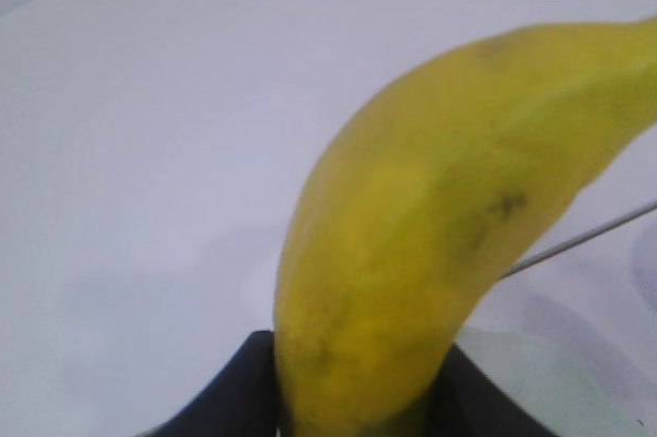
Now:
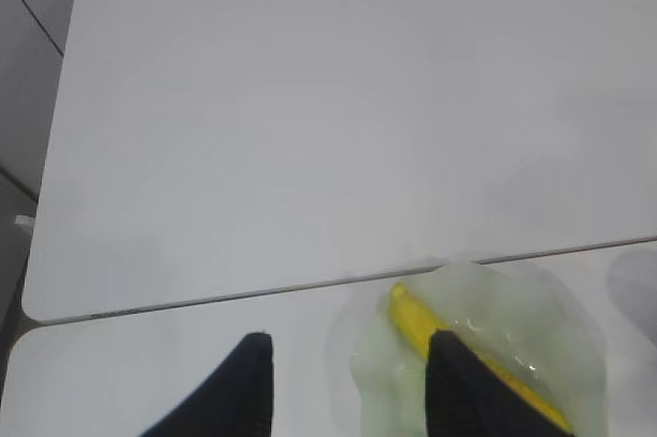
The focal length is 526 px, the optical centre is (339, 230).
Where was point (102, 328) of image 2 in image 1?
out of view
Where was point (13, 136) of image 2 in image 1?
out of view
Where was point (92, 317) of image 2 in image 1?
out of view
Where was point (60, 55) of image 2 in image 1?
out of view
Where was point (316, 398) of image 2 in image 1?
out of view
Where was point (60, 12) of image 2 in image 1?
out of view
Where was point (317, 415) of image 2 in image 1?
out of view
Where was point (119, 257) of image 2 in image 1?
out of view
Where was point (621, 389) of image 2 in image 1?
out of view
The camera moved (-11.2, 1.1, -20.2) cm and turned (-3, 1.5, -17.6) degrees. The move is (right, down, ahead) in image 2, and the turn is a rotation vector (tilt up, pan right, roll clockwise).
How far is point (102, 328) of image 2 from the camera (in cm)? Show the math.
In image 1: out of view, so can't triangulate
Depth by eye ≈ 56.9 cm
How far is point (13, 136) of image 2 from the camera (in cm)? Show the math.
In image 1: out of view, so can't triangulate
Depth by eye ≈ 120.3 cm
